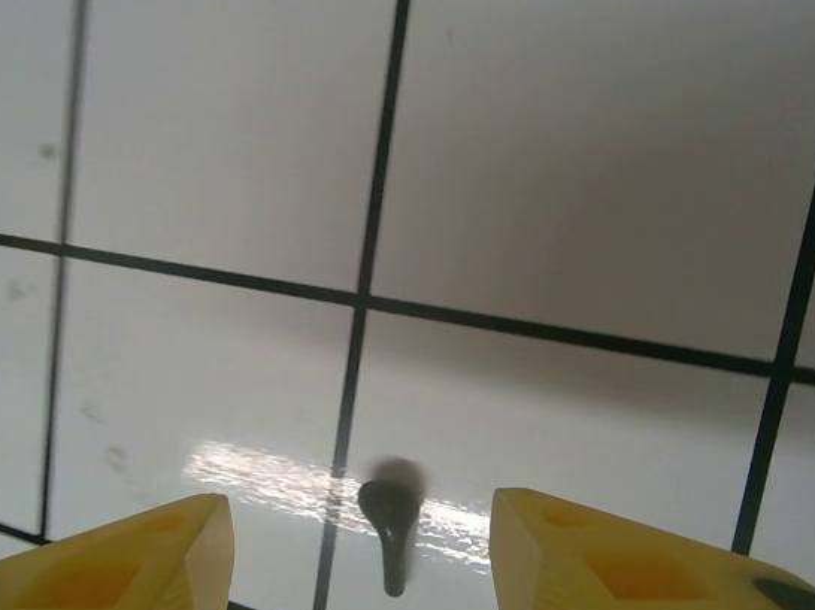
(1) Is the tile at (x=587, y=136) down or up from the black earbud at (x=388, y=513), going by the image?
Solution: up
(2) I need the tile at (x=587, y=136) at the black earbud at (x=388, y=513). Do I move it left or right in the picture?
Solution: left
